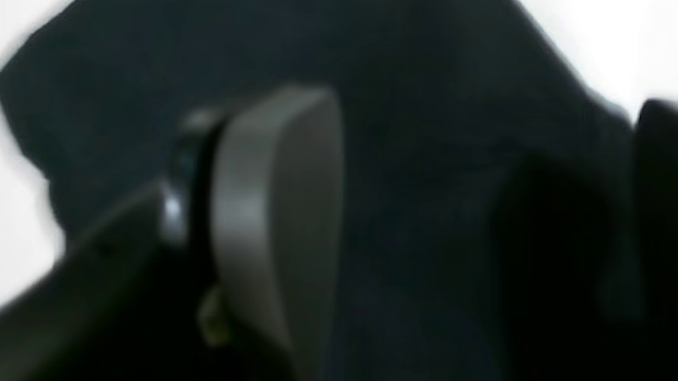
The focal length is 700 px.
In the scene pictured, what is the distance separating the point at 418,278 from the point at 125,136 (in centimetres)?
14.5

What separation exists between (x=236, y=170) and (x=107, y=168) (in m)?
0.219

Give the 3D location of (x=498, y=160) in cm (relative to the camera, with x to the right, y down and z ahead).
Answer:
(4.2, -0.8, 17.8)

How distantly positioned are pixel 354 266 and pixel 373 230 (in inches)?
0.49

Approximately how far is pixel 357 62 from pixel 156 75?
94mm

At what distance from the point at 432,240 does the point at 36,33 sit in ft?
0.666

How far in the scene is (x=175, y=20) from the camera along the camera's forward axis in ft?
0.887

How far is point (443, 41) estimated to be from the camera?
0.664 feet

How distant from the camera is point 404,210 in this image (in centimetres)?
19.4

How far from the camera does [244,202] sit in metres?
0.086

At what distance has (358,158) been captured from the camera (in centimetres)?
20.3

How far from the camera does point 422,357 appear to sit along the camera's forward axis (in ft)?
0.639

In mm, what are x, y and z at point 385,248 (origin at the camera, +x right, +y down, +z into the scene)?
(14, 16, 198)

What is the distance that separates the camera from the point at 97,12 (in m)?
0.291

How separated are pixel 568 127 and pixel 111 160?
18.5 cm

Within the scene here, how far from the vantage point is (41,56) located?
0.309 metres

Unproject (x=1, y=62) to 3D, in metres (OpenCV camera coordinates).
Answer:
(-0.136, -0.053, 0.323)

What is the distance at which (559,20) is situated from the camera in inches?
7.45
